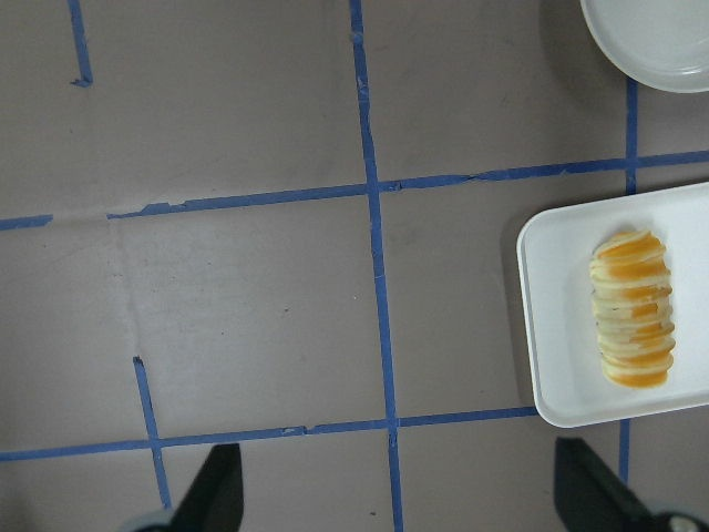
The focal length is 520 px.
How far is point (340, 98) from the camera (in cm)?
45.5
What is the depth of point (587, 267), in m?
0.486
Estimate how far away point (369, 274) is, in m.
0.489
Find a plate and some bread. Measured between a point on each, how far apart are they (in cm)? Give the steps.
Plate: pixel (557, 241), depth: about 48.0 cm
Bread: pixel (628, 270), depth: about 44.9 cm
Gap across the image: about 5.7 cm
Depth gap = 48.0 - 44.9 = 3.1 cm
Total distance = sqrt(gap across the image^2 + depth gap^2) = sqrt(5.7^2 + 3.1^2) = 6.5 cm
